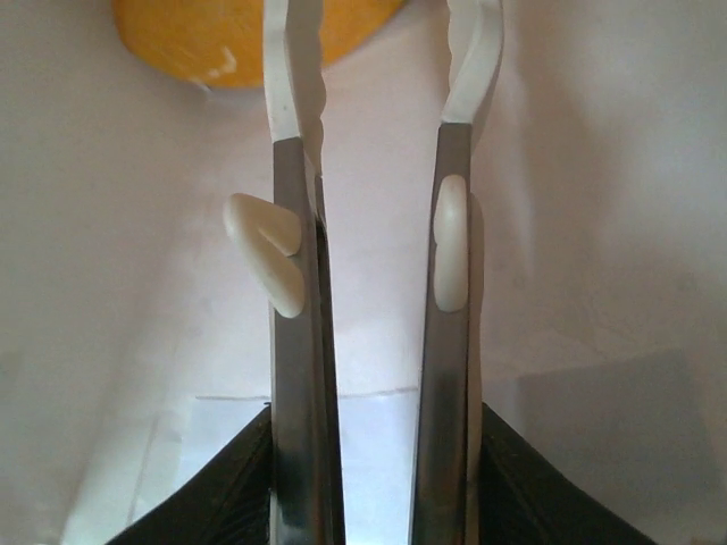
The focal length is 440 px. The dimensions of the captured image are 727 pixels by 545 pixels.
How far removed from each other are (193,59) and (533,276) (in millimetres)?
215

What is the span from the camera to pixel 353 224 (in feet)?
0.702

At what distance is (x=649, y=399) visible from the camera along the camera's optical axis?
0.153 metres

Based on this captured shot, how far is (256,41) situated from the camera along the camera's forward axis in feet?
0.758

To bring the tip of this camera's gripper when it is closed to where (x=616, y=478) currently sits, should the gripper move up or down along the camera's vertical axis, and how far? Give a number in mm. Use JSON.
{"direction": "down", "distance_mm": 40}

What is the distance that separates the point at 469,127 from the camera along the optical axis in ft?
0.304

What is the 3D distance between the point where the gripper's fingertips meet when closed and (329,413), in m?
0.016

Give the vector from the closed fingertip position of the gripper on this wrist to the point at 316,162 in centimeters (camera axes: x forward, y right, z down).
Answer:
(0.7, -1.3, -5.8)

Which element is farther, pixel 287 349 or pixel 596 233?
pixel 596 233

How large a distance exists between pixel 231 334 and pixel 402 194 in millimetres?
121

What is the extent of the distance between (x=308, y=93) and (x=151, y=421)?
0.752ft

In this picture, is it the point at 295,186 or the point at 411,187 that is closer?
the point at 295,186

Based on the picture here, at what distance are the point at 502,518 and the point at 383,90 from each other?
192 mm

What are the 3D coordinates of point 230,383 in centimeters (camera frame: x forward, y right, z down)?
(24.1, -7.4, 5.8)

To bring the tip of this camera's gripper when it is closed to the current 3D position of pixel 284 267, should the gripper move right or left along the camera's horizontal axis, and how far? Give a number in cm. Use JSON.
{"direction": "left", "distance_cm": 1.8}

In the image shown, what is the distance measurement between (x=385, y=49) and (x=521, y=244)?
117 mm

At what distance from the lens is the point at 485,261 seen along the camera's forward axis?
0.183 meters

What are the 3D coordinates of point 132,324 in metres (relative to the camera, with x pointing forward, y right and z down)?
(0.270, -0.143, 0.029)

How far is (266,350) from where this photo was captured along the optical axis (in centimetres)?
23.1

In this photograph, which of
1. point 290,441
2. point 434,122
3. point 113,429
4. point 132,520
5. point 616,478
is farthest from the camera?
point 113,429

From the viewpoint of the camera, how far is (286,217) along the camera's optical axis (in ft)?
0.293

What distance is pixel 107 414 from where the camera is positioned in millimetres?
261

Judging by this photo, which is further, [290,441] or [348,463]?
[348,463]

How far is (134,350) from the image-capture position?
269 millimetres

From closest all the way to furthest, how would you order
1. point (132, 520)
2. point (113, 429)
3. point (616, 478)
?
point (616, 478), point (132, 520), point (113, 429)

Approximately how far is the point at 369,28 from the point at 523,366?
0.573 ft

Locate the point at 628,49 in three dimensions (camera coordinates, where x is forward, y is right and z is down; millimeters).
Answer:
(165, 100, -86)
